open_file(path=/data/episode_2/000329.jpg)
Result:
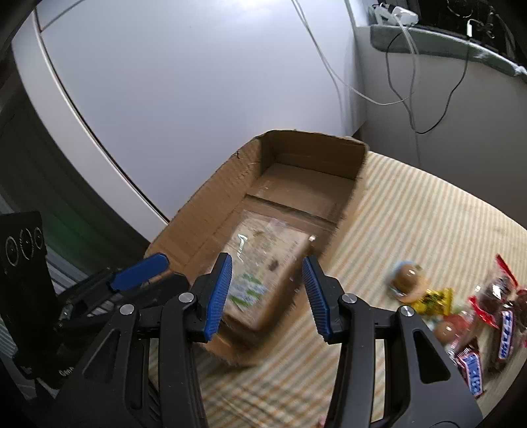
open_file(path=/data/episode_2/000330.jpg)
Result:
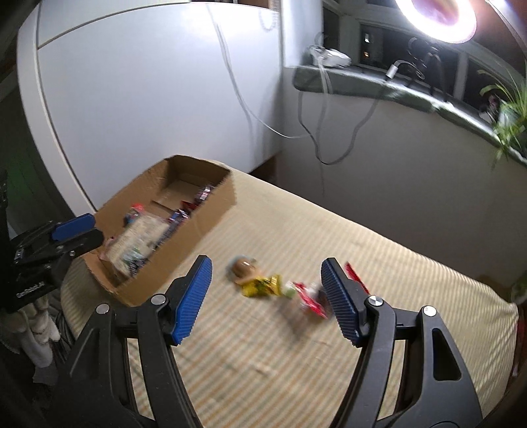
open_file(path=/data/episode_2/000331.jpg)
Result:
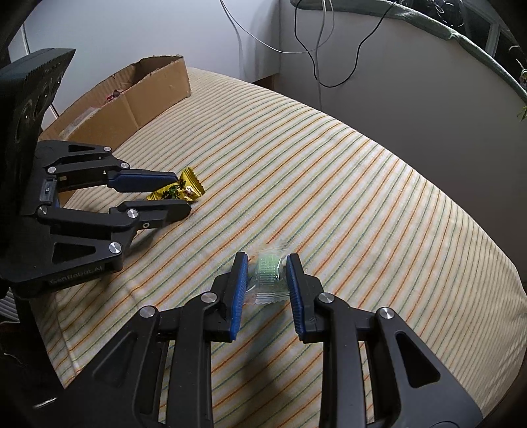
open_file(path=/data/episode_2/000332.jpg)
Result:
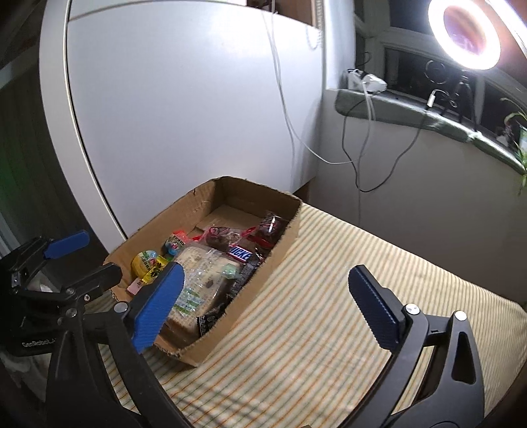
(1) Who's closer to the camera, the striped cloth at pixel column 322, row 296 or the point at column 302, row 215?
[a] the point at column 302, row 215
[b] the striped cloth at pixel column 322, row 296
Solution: b
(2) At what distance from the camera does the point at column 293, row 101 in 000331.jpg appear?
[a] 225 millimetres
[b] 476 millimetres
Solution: a
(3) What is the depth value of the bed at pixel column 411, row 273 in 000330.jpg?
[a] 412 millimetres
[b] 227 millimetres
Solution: b
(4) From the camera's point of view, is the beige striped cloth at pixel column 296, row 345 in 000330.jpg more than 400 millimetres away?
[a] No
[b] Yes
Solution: a
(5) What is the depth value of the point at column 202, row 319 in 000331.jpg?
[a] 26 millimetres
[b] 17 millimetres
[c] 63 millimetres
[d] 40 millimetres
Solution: c
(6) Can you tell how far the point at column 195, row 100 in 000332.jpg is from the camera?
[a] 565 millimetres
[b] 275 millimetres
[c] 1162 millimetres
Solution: b
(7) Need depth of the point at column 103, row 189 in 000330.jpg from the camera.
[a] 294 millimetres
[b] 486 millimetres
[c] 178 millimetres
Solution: a
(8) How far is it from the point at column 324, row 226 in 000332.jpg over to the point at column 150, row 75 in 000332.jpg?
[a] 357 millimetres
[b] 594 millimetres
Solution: a
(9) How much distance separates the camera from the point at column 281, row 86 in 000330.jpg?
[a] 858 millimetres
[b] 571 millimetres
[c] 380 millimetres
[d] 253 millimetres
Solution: b
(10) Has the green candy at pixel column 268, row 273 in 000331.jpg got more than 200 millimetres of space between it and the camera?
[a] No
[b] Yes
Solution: a
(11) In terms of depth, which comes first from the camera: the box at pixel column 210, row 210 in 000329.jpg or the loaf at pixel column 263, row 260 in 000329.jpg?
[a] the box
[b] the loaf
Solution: b
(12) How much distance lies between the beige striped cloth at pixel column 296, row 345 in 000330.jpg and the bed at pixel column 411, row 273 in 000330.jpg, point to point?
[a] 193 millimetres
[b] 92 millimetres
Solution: a
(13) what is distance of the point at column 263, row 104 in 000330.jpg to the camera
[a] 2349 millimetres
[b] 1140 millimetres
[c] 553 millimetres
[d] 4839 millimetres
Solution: c
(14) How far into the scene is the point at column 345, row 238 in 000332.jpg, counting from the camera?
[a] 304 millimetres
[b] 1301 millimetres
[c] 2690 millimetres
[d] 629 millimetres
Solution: a
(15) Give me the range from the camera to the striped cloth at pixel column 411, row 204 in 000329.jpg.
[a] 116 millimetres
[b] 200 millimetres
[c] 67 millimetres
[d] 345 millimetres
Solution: b
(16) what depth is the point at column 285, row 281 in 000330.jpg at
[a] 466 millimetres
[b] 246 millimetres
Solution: b
